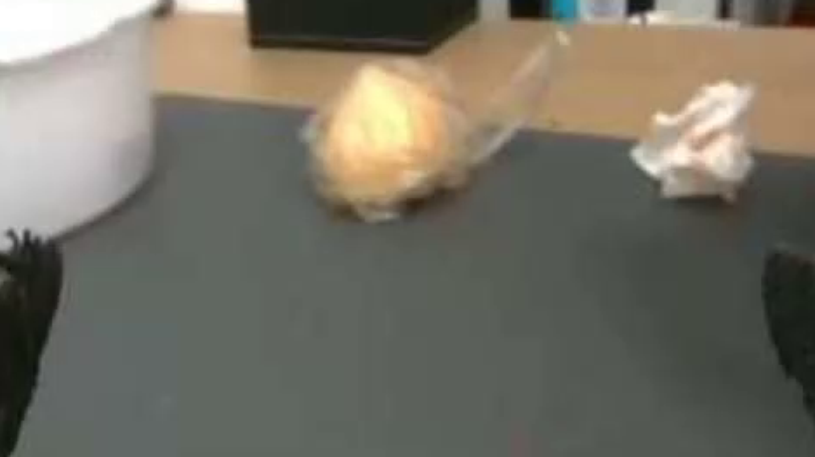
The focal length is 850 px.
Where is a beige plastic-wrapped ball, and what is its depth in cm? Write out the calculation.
Position in the image: (386, 143)
Edge pixels: (315, 171), (456, 102)
Span in the image = √((456 − 315)² + (171 − 102)²) = 157 px
Physical span ≈ 8.5 cm
Depth = focal length × physical span ÷ span in the image = 850 × 8.5 ÷ 157 = 46.0 cm
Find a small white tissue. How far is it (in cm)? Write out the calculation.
Position in the image: (694, 152)
Edge pixels: (640, 141), (746, 141)
Span in the image = 746 − 640 = 106 px
Physical span ≈ 5.8 cm
Depth = focal length × physical span ÷ span in the image = 850 × 5.8 ÷ 106 = 46.5 cm
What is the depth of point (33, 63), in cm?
46.4
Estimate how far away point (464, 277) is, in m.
0.412
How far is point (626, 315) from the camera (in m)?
0.372
